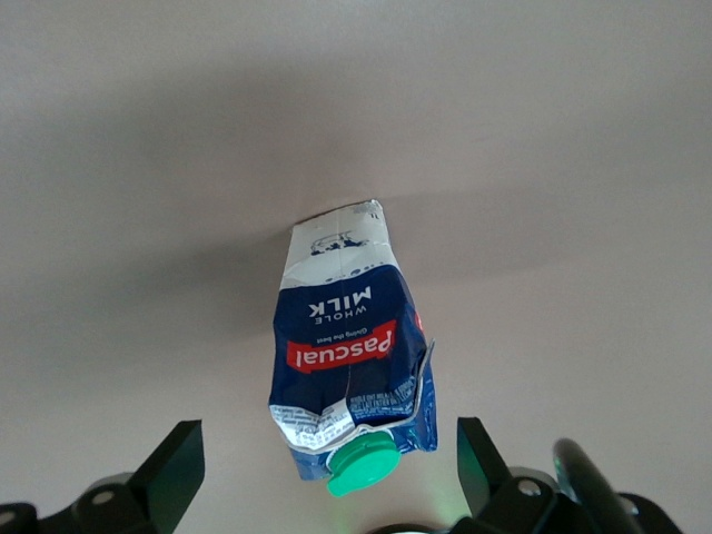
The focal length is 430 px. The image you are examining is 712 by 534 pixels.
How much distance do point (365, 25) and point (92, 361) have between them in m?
0.372

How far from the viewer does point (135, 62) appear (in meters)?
0.282

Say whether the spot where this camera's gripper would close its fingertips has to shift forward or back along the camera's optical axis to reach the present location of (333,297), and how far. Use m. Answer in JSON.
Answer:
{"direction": "forward", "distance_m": 0.073}

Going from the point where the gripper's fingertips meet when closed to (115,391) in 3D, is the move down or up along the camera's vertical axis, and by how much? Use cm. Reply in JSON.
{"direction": "down", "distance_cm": 6.0}

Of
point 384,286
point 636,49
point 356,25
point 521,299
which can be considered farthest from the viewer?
point 521,299

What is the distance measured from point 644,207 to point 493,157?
14.7cm

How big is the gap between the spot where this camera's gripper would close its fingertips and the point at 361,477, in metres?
0.044

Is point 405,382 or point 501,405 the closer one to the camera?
point 405,382

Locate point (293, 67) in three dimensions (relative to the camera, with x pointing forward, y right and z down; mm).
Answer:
(291, -44, -137)

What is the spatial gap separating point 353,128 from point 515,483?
26.4 cm

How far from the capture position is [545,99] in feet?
1.028

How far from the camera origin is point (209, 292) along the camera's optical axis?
37.2 centimetres

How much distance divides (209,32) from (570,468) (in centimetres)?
30.5

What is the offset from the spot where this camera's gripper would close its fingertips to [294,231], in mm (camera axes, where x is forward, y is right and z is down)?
(174, -40, -89)

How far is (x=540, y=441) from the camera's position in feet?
1.664

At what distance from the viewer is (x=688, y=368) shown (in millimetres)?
465

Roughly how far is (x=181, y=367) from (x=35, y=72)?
0.860 ft

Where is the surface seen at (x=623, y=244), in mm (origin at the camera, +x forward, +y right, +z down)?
(380, 235, -22)

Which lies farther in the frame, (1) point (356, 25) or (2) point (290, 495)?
(2) point (290, 495)

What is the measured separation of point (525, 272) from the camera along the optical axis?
0.387m

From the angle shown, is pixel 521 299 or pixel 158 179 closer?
pixel 158 179

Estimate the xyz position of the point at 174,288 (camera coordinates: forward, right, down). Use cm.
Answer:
(36.8, -15.8, 1.7)

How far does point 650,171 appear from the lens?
0.348 m

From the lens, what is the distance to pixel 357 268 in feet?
0.835

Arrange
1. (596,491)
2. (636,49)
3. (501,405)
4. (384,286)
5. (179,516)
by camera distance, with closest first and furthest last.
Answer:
(596,491) < (179,516) < (384,286) < (636,49) < (501,405)

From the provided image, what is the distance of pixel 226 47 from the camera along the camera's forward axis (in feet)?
0.924

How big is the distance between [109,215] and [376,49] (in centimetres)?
23.5
